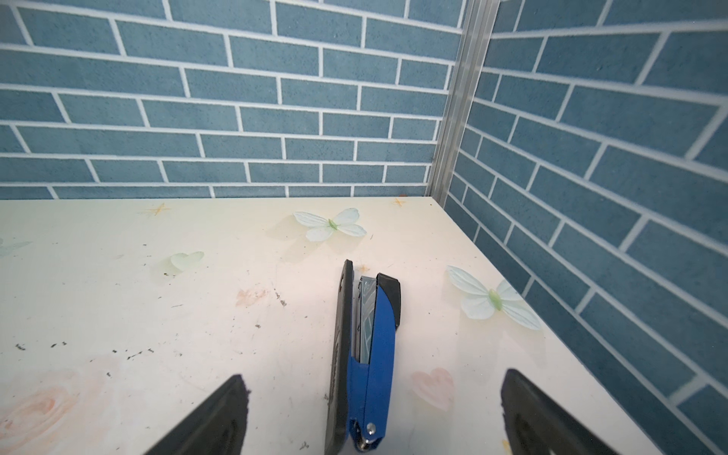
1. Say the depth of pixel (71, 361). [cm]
20.2
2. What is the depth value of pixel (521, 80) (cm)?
35.4
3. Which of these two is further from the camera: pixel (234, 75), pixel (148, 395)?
pixel (234, 75)
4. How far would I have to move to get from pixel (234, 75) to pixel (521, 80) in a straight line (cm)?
40.5
